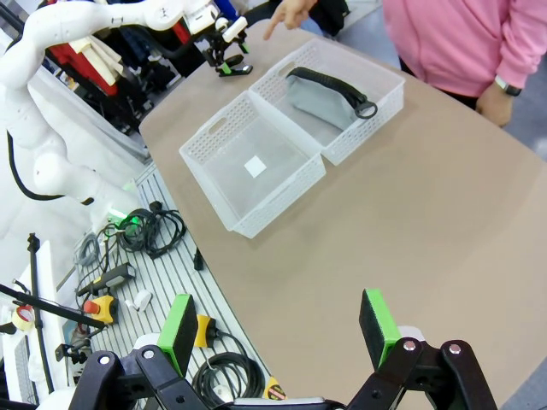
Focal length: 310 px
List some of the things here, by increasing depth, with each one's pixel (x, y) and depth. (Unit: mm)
black smartwatch: [509, 90]; 473 mm
white plastic basket: [380, 84]; 575 mm
white square paper: [255, 166]; 664 mm
white plastic basket: [251, 162]; 674 mm
tape roll: [23, 319]; 874 mm
red garment: [65, 54]; 1583 mm

